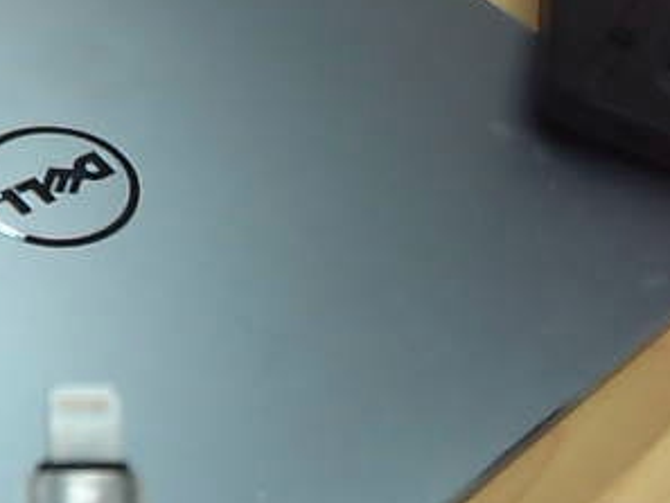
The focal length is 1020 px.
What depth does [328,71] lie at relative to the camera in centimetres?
29.1

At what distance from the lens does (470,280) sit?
9.80 inches

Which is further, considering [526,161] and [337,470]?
[526,161]

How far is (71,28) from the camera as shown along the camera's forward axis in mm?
278

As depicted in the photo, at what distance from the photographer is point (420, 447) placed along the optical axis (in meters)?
0.211

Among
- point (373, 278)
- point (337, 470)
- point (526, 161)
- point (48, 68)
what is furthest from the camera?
point (526, 161)

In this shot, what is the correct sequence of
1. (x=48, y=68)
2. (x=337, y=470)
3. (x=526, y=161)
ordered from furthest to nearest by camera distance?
(x=526, y=161) > (x=48, y=68) > (x=337, y=470)

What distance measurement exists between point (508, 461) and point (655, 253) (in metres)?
0.081

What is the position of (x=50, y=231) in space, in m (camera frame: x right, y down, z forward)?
(-0.064, -0.005, 0.226)

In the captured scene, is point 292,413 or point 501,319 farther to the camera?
point 501,319

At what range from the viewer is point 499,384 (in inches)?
9.01

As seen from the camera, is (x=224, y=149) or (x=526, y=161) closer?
(x=224, y=149)

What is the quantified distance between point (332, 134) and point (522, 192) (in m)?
0.051

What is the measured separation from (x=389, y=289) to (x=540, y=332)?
3.6cm

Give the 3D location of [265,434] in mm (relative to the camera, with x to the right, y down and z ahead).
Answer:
(-14, 37, 203)

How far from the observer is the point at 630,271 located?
26.5 cm

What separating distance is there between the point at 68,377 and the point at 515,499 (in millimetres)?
103

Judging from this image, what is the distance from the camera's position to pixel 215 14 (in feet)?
0.976

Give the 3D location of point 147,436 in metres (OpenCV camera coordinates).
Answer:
(-0.036, 0.036, 0.196)

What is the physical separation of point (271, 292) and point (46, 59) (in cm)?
9.3

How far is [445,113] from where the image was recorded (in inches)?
11.46

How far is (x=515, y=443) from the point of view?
0.220 metres

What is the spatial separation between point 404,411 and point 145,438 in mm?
56
